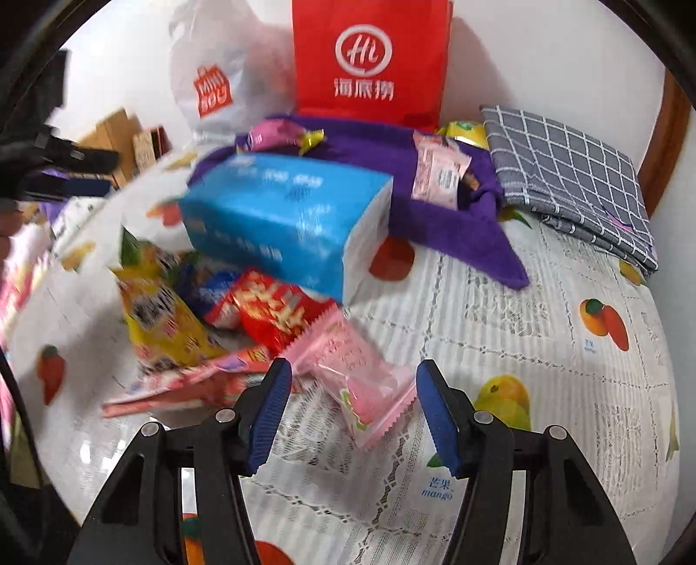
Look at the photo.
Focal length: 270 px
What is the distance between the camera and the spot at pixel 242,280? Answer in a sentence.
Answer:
The range from the camera to the spot at pixel 242,280 is 16.1 cm.
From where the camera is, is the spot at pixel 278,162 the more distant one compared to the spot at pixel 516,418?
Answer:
Yes
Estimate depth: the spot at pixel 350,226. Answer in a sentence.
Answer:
Looking through the camera, the spot at pixel 350,226 is about 14.5 cm away.
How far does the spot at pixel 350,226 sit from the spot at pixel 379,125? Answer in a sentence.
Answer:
Going straight from the spot at pixel 379,125 to the spot at pixel 350,226 covers 28.9 cm.
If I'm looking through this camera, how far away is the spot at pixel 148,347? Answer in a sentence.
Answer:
The distance from the camera to the spot at pixel 148,347 is 10.6 cm.
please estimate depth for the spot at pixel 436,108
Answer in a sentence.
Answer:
Measured from the camera, the spot at pixel 436,108 is 30.4 cm away.
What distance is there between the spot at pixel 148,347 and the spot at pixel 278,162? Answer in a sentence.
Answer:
The estimated distance from the spot at pixel 278,162 to the spot at pixel 148,347 is 16.3 cm.
